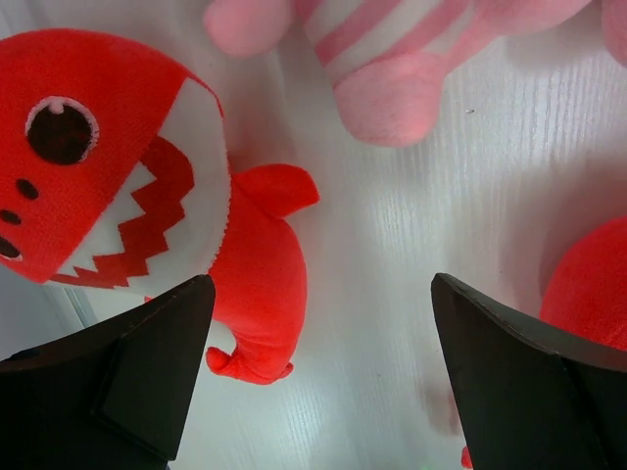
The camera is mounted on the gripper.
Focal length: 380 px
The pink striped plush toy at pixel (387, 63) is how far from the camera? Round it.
0.14 m
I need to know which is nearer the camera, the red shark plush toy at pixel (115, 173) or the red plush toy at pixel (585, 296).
The red shark plush toy
